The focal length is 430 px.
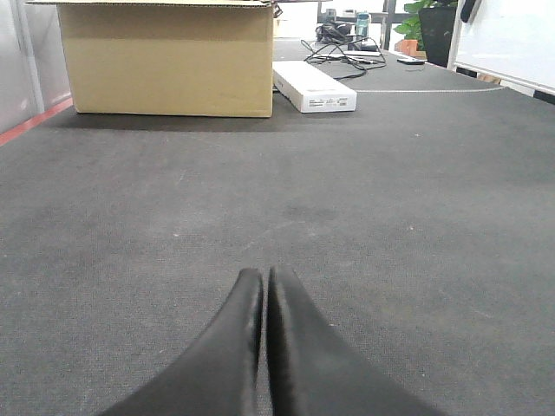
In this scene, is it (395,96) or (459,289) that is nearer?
(459,289)

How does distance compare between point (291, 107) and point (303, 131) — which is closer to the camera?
point (303, 131)

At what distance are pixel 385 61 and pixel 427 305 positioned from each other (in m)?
1.736

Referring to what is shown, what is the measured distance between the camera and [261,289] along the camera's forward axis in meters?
0.101

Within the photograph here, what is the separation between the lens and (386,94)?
4.150ft

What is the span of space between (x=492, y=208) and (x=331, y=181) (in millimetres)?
217

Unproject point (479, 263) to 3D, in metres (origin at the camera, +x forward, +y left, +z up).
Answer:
(0.449, -0.219, -0.077)

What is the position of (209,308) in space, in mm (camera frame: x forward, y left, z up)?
(377, 52, -105)

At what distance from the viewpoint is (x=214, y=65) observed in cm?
94.4

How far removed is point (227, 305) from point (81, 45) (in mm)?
984

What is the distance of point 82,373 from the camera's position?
12.25 inches

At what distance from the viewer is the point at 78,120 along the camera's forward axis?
953 mm

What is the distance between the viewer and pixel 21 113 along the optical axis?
38.98 inches

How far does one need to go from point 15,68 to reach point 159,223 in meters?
0.696

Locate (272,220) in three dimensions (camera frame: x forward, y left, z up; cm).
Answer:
(53.2, -0.5, -3.9)

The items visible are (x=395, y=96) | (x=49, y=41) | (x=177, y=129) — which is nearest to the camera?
(x=177, y=129)

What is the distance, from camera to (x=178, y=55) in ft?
3.065

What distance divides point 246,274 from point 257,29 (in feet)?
2.882

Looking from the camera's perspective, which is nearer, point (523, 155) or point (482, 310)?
point (482, 310)

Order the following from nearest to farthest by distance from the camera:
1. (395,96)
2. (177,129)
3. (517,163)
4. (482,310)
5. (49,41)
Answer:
(482,310)
(517,163)
(177,129)
(49,41)
(395,96)

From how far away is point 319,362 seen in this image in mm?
73

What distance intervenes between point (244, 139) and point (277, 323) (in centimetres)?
75.3

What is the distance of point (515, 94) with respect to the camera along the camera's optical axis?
125.8 centimetres
